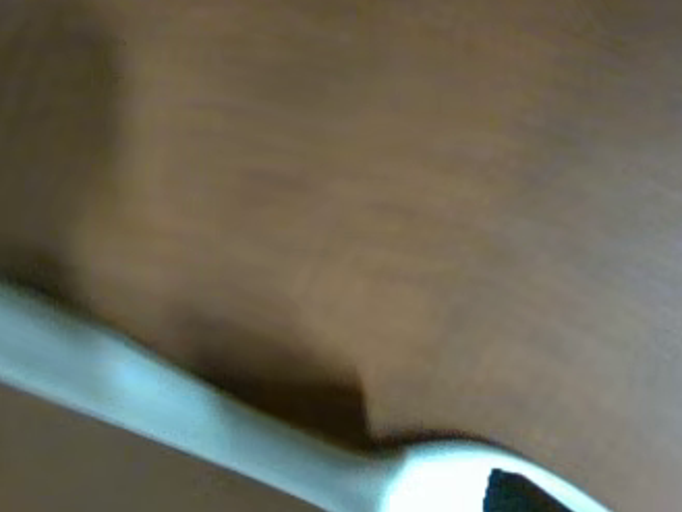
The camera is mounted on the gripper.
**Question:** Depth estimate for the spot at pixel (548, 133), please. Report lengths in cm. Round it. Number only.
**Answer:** 13

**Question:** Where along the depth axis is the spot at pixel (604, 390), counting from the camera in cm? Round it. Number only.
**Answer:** 13

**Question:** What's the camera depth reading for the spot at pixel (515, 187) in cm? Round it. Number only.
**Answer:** 13

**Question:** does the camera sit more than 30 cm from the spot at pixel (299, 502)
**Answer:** no

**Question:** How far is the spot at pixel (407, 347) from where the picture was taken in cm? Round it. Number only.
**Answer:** 14

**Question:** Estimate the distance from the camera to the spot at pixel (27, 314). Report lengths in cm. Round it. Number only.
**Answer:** 14

